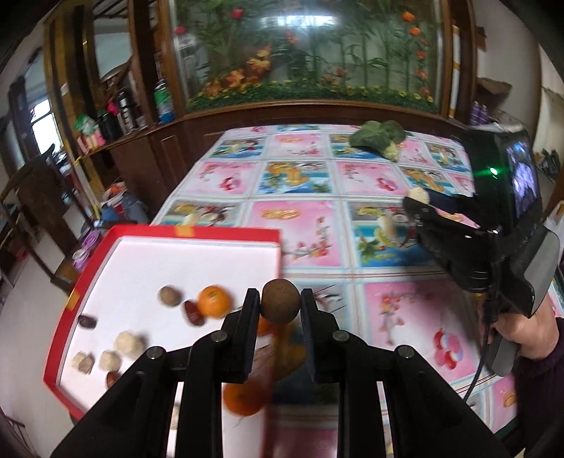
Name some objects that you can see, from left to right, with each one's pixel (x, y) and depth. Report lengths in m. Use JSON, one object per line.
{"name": "red and white tray", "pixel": [116, 292], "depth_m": 0.210}
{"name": "black thermos", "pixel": [127, 108], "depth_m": 1.132}
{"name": "green plastic bottle", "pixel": [162, 96], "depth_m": 1.006}
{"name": "green leafy vegetable", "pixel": [382, 138], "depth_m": 0.410}

